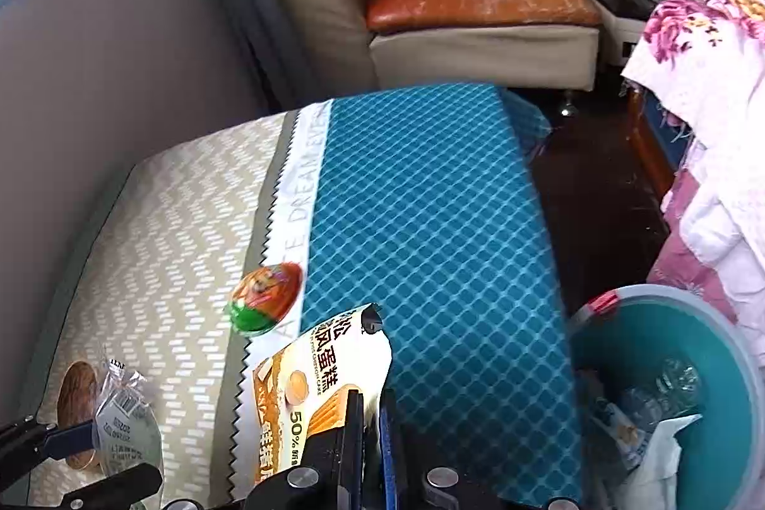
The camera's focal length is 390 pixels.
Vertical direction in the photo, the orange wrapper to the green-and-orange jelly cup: up.
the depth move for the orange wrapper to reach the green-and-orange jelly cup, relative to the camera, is farther
